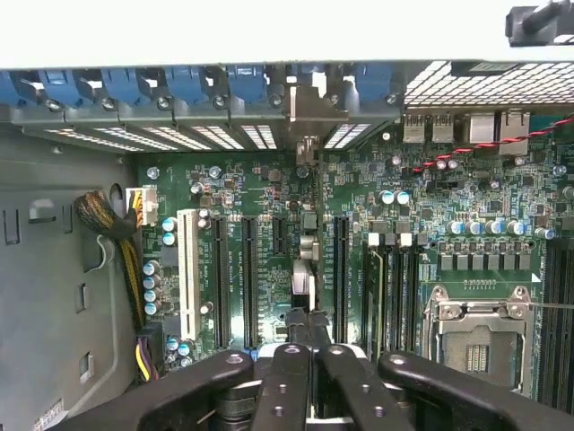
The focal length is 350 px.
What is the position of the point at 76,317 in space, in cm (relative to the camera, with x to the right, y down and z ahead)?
(-10.9, 5.1, 18.2)

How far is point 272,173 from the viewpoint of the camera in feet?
0.771

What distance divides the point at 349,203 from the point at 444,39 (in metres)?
0.156

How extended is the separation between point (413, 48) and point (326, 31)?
0.021 meters

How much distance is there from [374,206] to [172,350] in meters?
0.169

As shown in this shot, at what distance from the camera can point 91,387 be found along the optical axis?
193 millimetres

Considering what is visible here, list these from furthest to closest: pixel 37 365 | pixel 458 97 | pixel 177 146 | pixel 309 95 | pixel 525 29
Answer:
pixel 177 146 → pixel 458 97 → pixel 37 365 → pixel 309 95 → pixel 525 29

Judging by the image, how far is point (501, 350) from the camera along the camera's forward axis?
24.1 cm

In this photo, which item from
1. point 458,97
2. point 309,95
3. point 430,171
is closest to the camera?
point 309,95

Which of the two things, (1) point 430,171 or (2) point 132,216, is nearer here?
(2) point 132,216

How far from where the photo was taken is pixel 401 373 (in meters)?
0.098

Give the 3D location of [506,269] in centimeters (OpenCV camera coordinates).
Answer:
(15.0, 3.4, 23.8)

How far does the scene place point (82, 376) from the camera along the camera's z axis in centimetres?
18.5

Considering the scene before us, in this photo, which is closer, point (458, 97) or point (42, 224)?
point (42, 224)

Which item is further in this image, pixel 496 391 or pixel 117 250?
pixel 117 250

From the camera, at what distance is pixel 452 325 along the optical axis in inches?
9.34

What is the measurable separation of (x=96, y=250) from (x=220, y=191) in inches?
3.25

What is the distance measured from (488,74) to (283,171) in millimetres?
145

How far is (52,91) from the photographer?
0.381 ft

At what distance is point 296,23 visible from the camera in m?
0.084

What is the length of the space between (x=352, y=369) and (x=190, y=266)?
0.503 feet

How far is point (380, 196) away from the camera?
233 millimetres

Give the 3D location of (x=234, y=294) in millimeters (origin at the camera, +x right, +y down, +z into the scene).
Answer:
(-35, 51, 243)
